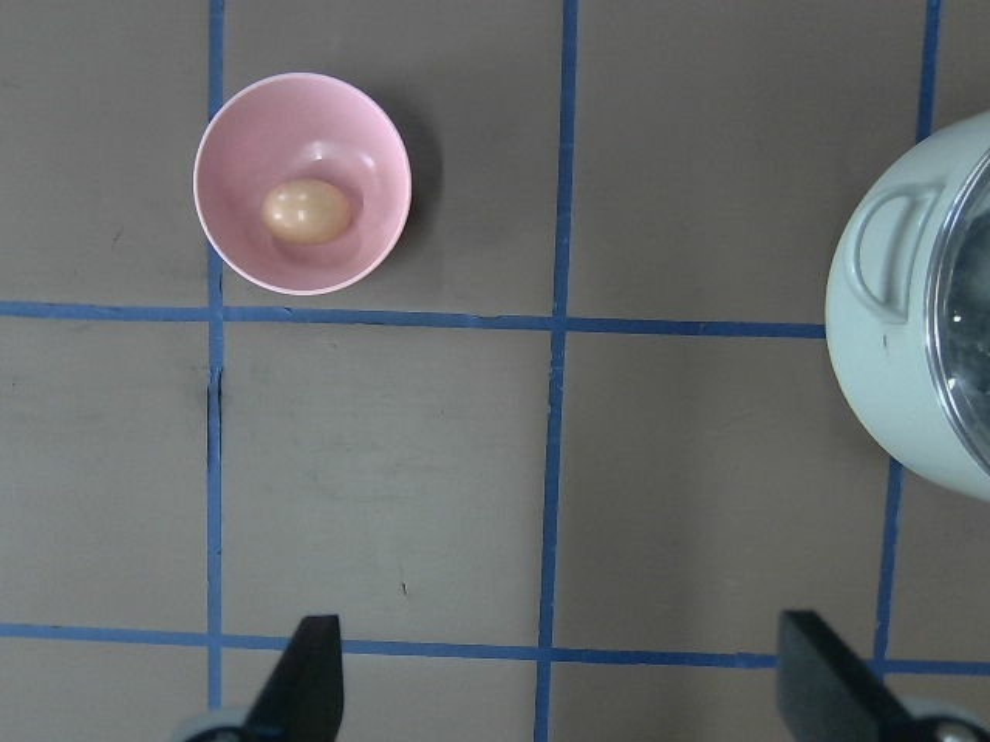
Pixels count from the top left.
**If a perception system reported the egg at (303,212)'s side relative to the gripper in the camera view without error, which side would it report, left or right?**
Left.

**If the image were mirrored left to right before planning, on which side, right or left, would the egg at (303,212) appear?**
Right.

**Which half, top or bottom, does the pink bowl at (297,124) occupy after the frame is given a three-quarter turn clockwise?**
Bottom.

